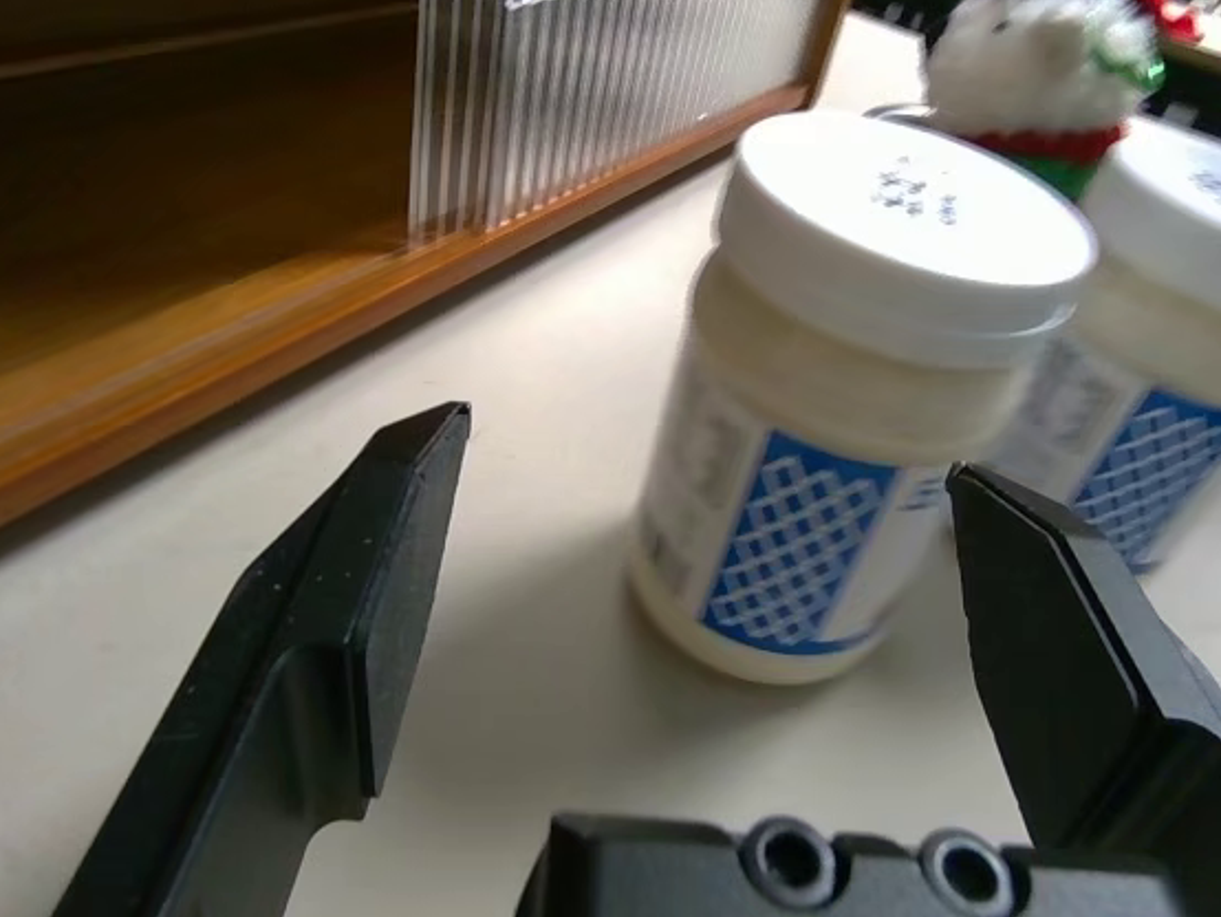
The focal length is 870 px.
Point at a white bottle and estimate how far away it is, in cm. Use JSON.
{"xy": [889, 278], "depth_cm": 11.9}
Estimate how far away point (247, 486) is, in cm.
19.2
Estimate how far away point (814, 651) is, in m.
0.16
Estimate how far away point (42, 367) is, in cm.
18.3
